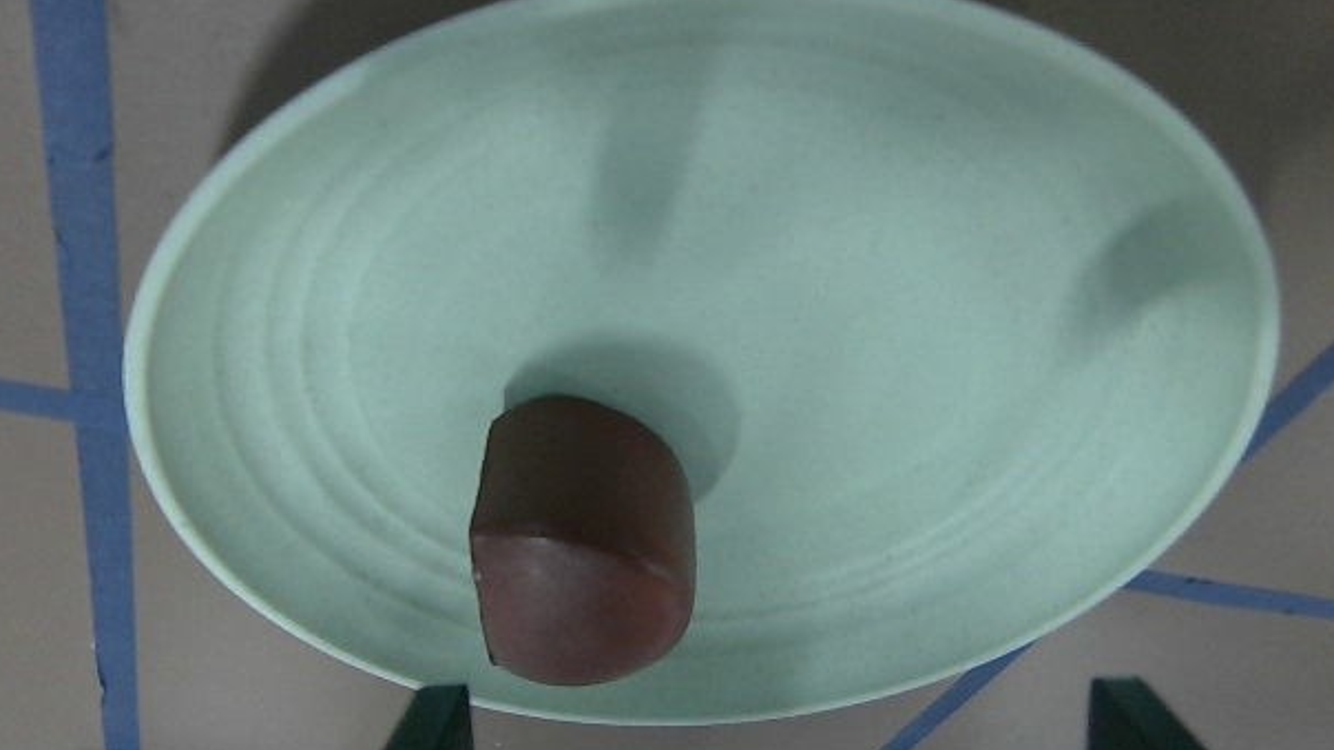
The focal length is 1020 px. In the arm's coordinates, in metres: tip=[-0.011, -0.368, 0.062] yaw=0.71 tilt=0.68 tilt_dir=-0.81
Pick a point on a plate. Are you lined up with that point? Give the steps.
Plate: at (932, 293)
Going straight down, the gripper lands at: (740, 400)
Offset right in the image ≈ 0.036 m
Offset up in the image ≈ 0.028 m
Image right, in the arm's axes = (cos(yaw), sin(yaw)) = (cos(0.71), sin(0.71)) = (0.758, 0.652)
Image up, in the arm's axes = (-sin(yaw), cos(yaw)) = (-0.652, 0.758)
Move = offset right * image right + offset up * image up = 0.036 * (0.758, 0.652) + 0.028 * (-0.652, 0.758) = (0.009, 0.045) m
New position = tip + move = (-0.011, -0.368) + (0.009, 0.045) = (-0.002, -0.323) m
Length of the move = sqrt(0.009^2 + 0.045^2) = 0.046 m
Lined up (within 0.02 m)? 0.046 >= 0.02, so no
